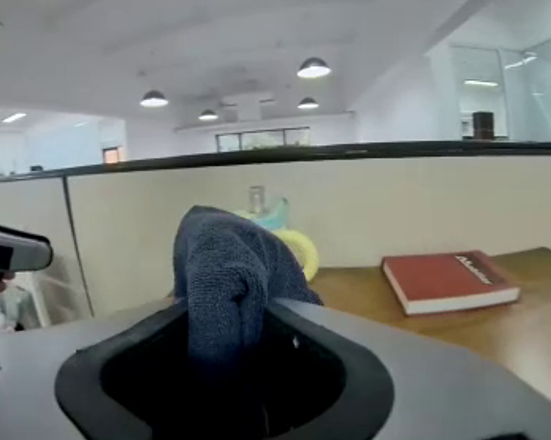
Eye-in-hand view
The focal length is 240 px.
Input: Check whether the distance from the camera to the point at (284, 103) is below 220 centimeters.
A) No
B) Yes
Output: A) No
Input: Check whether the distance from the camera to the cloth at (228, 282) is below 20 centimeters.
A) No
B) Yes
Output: B) Yes
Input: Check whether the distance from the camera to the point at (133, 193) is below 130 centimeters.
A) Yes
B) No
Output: A) Yes
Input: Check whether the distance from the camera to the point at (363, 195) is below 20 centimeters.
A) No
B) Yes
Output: A) No
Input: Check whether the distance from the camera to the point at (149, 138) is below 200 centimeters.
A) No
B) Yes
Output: A) No
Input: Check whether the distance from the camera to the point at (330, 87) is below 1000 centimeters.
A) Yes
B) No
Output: A) Yes
